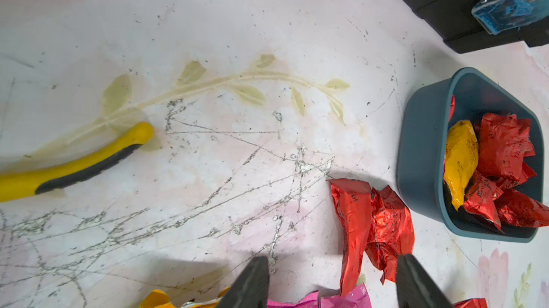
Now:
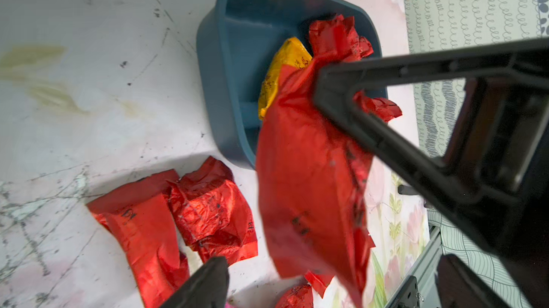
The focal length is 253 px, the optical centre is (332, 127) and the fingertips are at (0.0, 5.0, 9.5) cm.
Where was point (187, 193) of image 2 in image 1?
[384, 202]
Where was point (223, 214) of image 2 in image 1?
[395, 232]
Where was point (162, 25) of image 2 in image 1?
[392, 86]
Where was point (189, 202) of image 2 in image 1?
[384, 209]
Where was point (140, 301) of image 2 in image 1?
[328, 263]
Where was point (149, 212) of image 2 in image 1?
[363, 203]
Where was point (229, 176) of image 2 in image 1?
[404, 206]
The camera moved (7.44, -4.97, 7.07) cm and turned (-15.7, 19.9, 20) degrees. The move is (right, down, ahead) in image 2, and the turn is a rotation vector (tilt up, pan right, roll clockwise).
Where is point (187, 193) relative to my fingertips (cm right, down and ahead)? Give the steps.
Same point in image 1: (384, 202)
Lens distortion: small
Without the rotation = (384, 202) rotated by (15.7, -19.9, -20) degrees = (306, 125)
Disparity in x = 306 − 187 = 119 px
Pixels from centre = 306 − 332 = -26 px
Depth = (focal length × move right − pixels from centre × move ahead) / disparity = (253 × 7.44 − (-26) × 7.07) / 119 = (1882.32 − (-183.82)) / 119 = 2066.14 / 119 = 17.4 cm
Right of the camera ≈ -10.0 cm
Down from the camera ≈ 4.3 cm
From the fingertips = (right, down, depth) − fingertips = (-10.0, 4.3, 17.4) − (0.0, 5.0, 9.5) = (-10.0, -0.7, 7.9) cm
Would closing now pinch that exact spot? no
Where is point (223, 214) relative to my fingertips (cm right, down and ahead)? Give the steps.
Same point in image 1: (395, 232)
Lens distortion: small
Without the rotation = (395, 232) rotated by (15.7, -19.9, -20) degrees = (323, 145)
Disparity in x = 323 − 223 = 100 px
Pixels from centre = 323 − 332 = -9 px
Depth = (focal length × move right − pixels from centre × move ahead) / disparity = (253 × 7.44 − (-9) × 7.07) / 100 = (1882.32 − (-63.63)) / 100 = 1945.95 / 100 = 19.5 cm
Right of the camera ≈ -8.3 cm
Down from the camera ≈ 6.3 cm
From the fingertips = (right, down, depth) − fingertips = (-8.3, 6.3, 19.5) − (0.0, 5.0, 9.5) = (-8.3, 1.3, 10.0) cm
Would closing now pinch that exact spot? no
